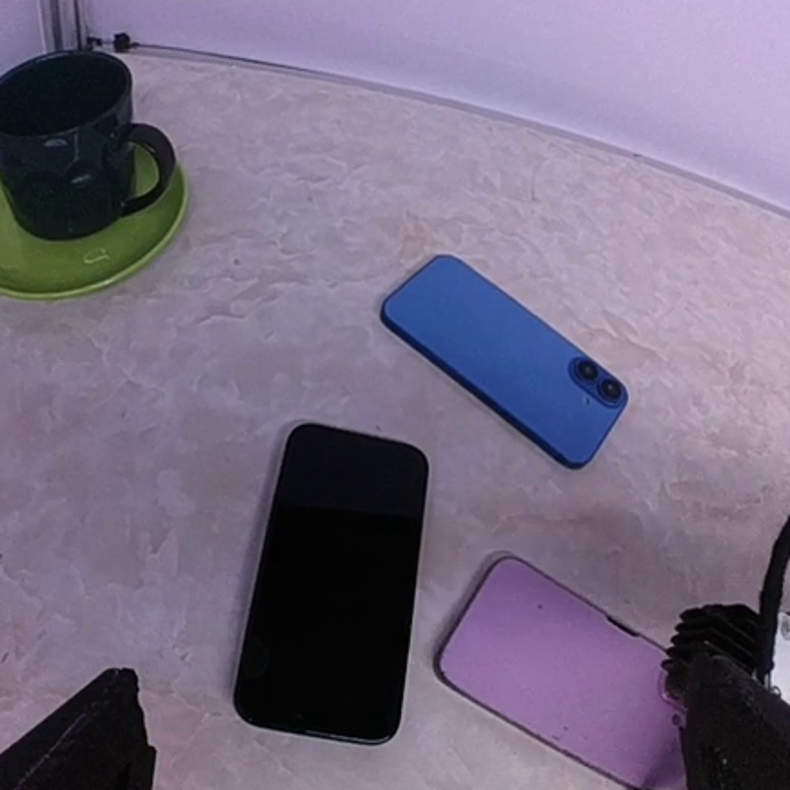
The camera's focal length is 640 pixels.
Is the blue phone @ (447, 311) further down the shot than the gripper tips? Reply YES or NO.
NO.

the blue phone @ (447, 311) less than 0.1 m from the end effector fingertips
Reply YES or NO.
NO

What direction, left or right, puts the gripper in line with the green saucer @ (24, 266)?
To line up with the green saucer, the gripper must shift left.

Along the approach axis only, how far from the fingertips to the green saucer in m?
The green saucer lies ahead of the gripper tips, along the gripper axis, by 0.264 m.

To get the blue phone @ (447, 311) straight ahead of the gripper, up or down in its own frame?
To aim directly at the blue phone @ (447, 311), the end effector must shift, in its own frame, down.

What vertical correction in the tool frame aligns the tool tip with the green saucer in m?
According to the wrist camera, the green saucer sits relative to the claw's center line at 0.009 m up.

